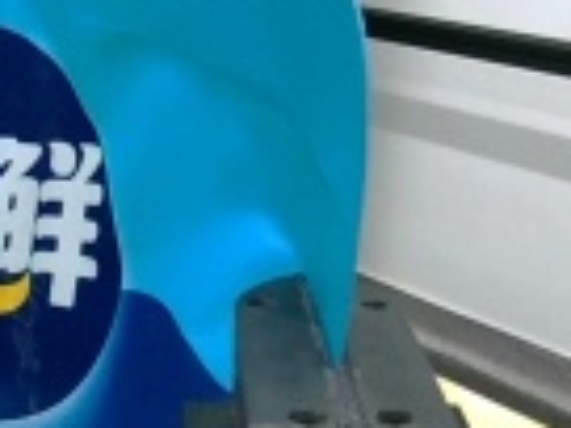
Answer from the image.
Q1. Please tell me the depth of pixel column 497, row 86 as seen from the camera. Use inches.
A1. I'd estimate 65.0 in.

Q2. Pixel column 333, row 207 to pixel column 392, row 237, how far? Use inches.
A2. Best guess: 71.2 in.

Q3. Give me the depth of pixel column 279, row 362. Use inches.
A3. About 3.6 in from the camera.

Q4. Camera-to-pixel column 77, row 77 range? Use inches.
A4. Looks like 5.8 in.

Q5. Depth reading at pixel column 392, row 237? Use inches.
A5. 74.9 in.

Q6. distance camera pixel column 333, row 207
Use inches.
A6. I'd estimate 4.2 in.

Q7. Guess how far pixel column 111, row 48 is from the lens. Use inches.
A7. It's 5.0 in away.

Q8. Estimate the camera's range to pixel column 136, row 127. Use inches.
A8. Pixel column 136, row 127 sits about 5.0 in away.

